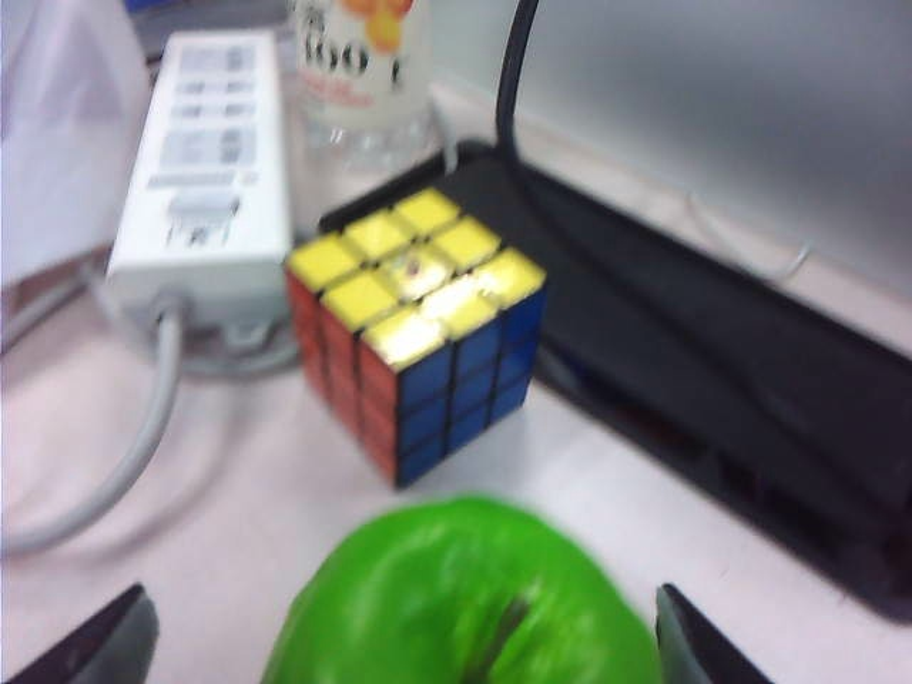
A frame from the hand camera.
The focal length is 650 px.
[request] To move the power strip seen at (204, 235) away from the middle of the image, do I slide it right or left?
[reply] left
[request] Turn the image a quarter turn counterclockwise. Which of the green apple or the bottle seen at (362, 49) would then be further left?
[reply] the bottle
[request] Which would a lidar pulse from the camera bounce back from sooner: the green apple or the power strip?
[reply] the green apple
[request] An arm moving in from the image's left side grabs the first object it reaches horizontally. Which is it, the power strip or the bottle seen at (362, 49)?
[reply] the power strip
